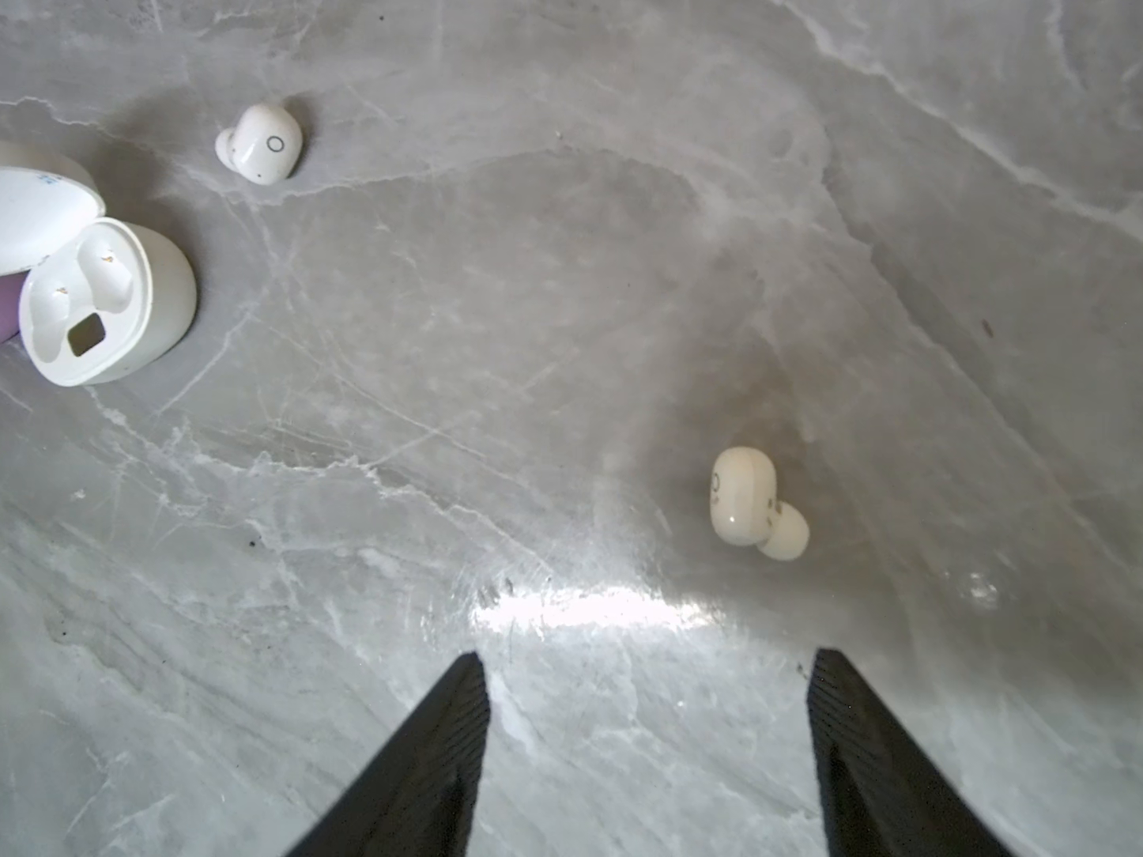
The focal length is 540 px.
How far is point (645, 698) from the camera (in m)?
0.144
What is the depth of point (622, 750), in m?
0.146
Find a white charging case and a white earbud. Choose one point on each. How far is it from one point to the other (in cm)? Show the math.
White charging case: at (107, 315), depth ≈ 15.9 cm
White earbud: at (259, 147), depth ≈ 15.0 cm
Gap in the image plane ≈ 6.8 cm
Depth gap = 15.9 - 15.0 = 0.9 cm
Total distance = √(gap in the image plane² + depth gap²) = √(6.8² + 0.9²) = 6.9 cm
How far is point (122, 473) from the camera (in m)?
0.188
